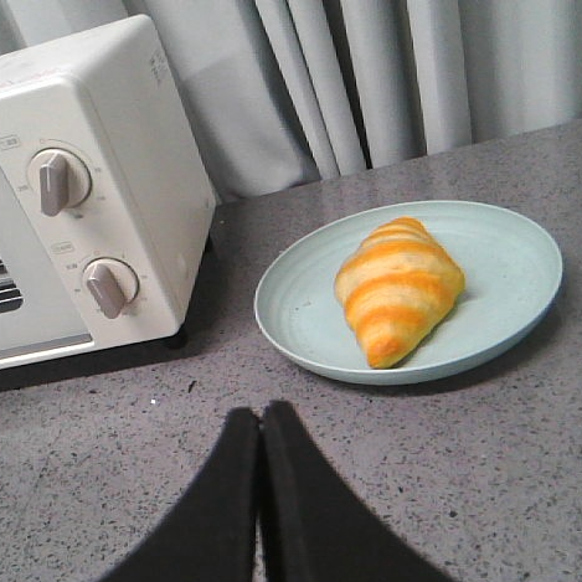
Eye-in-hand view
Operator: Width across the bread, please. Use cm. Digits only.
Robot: 7.8
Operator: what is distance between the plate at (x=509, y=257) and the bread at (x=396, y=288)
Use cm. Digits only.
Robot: 10.2
